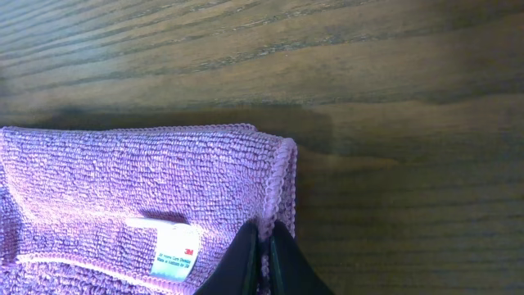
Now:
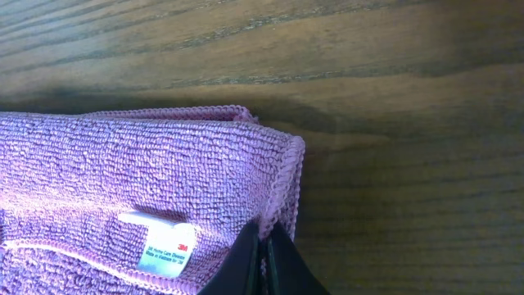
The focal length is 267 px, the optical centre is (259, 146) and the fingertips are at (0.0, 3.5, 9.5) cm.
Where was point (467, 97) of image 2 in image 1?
[472, 125]
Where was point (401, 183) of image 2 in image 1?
[409, 205]
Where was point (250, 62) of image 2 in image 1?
[263, 86]
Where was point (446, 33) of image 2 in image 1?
[451, 63]
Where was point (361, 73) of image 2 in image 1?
[370, 99]
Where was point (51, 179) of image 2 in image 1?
[67, 187]
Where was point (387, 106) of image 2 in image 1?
[395, 131]
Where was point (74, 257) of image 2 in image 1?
[88, 268]
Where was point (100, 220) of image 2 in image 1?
[111, 231]
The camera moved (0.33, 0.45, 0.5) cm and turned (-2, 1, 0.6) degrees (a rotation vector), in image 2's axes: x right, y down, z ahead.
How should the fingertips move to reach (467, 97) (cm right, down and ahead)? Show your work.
In image 1: (472, 125)
Lens distortion: small
With the camera's turn undone = (472, 125) rotated by (2, -1, -0.6) degrees = (465, 114)
Shift in y = 114 - 97 = 17 px
Pixels from centre = 114 - 146 = -32 px
Depth = (focal length × move down - pixels from centre × move ahead) / shift = (267 × 0.45 - (-32) × 0.5) / 17 = (120.15 - (-16)) / 17 = 136.15 / 17 = 8.0 cm
Right of the camera = (x - centre x) × depth / focal length = (467 - 259) × 8.0 / 267 = 6.2 cm
Down from the camera = (y - centre y) × depth / focal length = (97 - 146) × 8.0 / 267 = -1.5 cm
Offset = (right, down, depth) - fingertips = (6.2, -1.5, 8.0) - (0.0, 3.5, 9.5) = (6.2, -5.0, -1.5) cm
Between the fingers? no
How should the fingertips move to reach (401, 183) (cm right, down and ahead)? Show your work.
In image 1: (409, 205)
Lens distortion: small, but the point shifts too little to triangulate reliably
Depth ≈ 8.8 cm
Right of the camera = (x - centre x) × depth / focal length = (401 - 259) × 8.8 / 267 = 4.7 cm
Down from the camera = (y - centre y) × depth / focal length = (183 - 146) × 8.8 / 267 = 1.2 cm
Offset = (right, down, depth) - fingertips = (4.7, 1.2, 8.8) - (0.0, 3.5, 9.5) = (4.7, -2.3, -0.7) cm
Between the fingers? no
